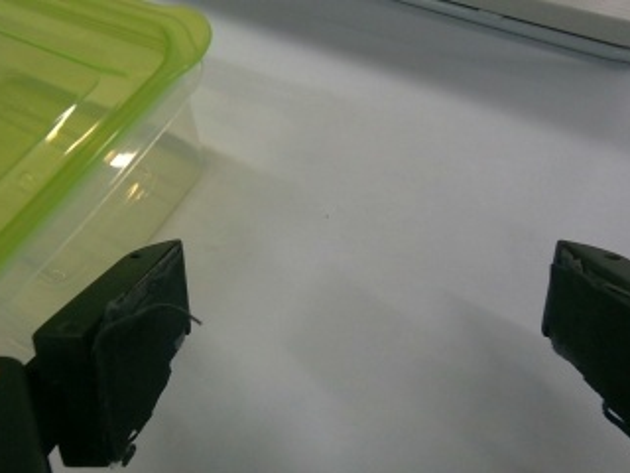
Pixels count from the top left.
Comparing how far pixel (453, 215) and the lidded container @ (32, 148) are from the camera, the nearer is pixel (453, 215).
Measured from the camera, pixel (619, 103) is 149 millimetres away.
Of pixel (556, 83) and pixel (363, 371), the one farther from the camera is pixel (556, 83).
Between pixel (510, 152) and pixel (337, 339), the one closer to the camera is pixel (337, 339).
Going straight from the lidded container @ (32, 148) to pixel (453, 215) covers 167 millimetres.
The distance from pixel (556, 83) to pixel (510, 152) is 38 millimetres.
